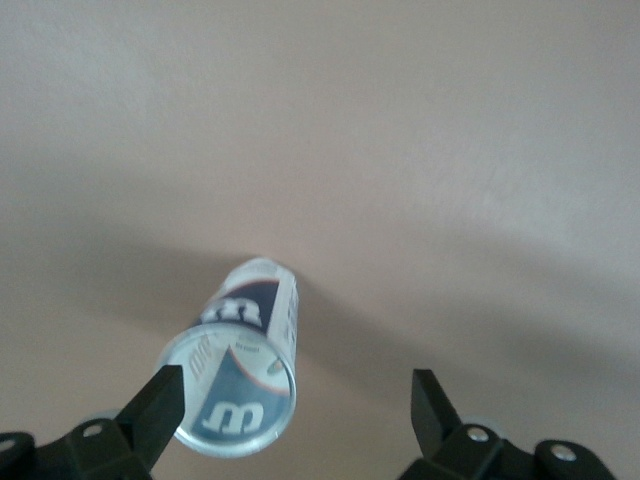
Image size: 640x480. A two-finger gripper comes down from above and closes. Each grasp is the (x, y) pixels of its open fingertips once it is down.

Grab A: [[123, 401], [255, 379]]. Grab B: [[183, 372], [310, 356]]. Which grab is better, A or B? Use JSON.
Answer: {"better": "B", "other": "slips"}

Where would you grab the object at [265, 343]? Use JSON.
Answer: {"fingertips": [[180, 364], [308, 347]]}

